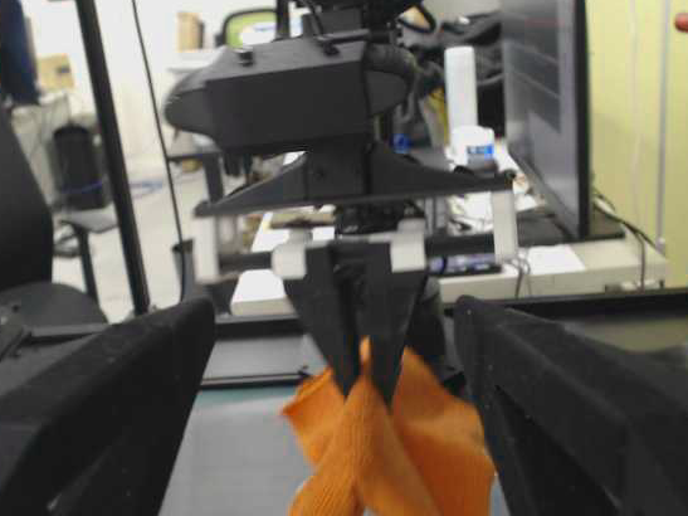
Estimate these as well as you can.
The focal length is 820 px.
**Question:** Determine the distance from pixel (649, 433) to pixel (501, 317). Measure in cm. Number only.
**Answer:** 5.1

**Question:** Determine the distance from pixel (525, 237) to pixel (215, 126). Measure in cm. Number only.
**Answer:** 95.9

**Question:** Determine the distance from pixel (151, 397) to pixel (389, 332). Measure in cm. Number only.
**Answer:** 20.4

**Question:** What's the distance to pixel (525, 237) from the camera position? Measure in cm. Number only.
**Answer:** 120.3

